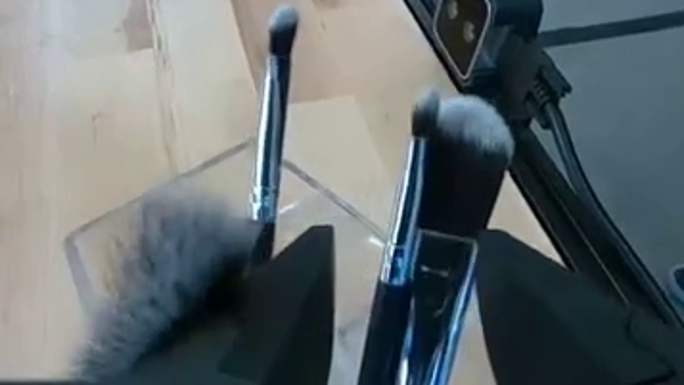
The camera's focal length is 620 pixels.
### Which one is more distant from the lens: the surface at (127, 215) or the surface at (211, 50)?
The surface at (211, 50).

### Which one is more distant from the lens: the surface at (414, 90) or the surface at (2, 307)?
The surface at (414, 90).

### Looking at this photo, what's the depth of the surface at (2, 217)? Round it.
24 centimeters.

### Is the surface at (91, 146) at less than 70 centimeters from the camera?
Yes.

